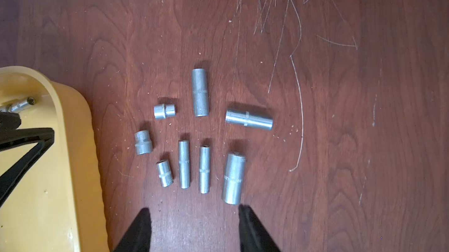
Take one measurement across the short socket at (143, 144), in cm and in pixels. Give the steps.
Actual span ~ 2.3 cm
Endpoints: (140, 131), (145, 153)
Span in pixels = sqrt((145 - 140)**2 + (153 - 131)**2) = 23 px
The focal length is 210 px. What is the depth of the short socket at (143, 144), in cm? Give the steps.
Depth = focal length * actual span / span in pixels = 210 * 2.3 / 23 = 21.0 cm
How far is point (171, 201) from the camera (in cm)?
23.2
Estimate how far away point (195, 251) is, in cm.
22.6
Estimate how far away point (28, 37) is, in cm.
26.1
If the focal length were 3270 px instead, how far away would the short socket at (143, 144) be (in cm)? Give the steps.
Depth = focal length * actual span / span in pixels = 3270 * 2.3 / 23 = 327.0 cm
